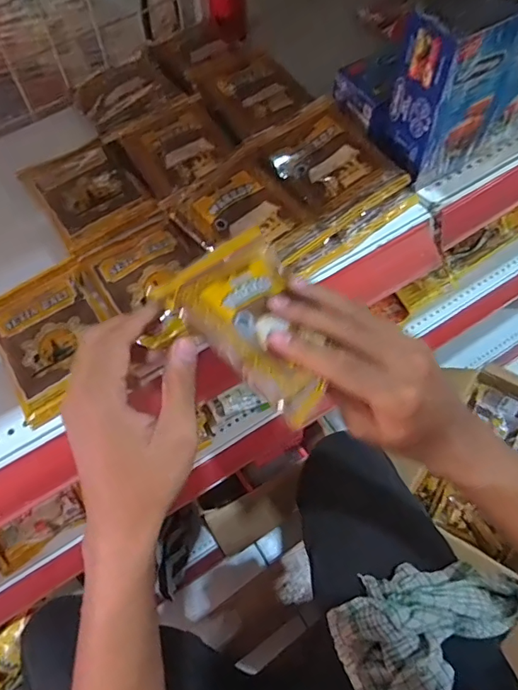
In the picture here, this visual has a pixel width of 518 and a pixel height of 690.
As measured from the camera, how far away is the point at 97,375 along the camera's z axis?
0.27 metres

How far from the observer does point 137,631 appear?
0.857ft

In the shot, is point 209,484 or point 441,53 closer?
point 441,53

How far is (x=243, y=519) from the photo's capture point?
2.663 feet

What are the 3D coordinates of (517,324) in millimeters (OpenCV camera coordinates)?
(636, -46, 1214)

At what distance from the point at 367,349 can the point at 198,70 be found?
0.38m

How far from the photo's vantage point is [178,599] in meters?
0.97

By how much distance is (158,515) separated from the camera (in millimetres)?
261

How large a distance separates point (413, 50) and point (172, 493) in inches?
14.43

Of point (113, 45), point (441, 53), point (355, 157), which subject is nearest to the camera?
point (441, 53)

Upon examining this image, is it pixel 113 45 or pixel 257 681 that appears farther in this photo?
pixel 113 45

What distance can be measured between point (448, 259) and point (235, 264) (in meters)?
0.55

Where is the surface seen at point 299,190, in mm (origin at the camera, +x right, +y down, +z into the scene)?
(35, -134, 433)

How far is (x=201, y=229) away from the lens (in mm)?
412

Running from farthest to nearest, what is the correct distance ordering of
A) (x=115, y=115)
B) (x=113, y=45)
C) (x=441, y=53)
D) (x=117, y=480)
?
1. (x=113, y=45)
2. (x=115, y=115)
3. (x=441, y=53)
4. (x=117, y=480)

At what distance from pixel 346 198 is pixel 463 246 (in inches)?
16.79

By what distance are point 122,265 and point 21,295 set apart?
9.1 centimetres

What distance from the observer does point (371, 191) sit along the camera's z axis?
433mm

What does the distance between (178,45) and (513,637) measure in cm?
94.9

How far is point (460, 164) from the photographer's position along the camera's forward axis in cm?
46.2

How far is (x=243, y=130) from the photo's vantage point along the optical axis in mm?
473

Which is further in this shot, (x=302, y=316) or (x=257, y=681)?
(x=257, y=681)

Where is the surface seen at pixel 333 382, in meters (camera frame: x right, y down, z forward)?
(0.043, 0.022, 0.280)
